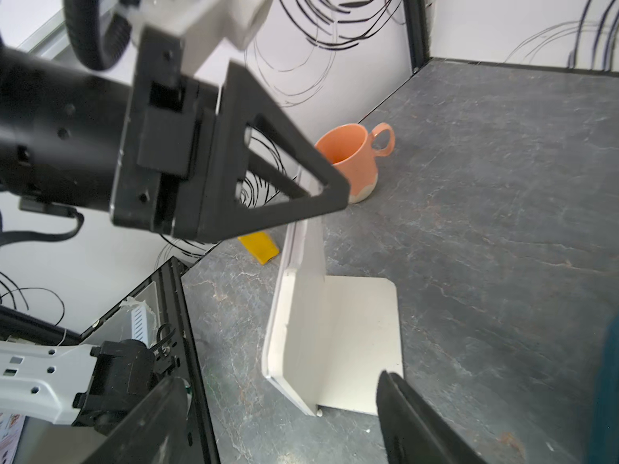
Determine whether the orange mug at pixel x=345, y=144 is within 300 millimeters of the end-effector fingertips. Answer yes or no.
no
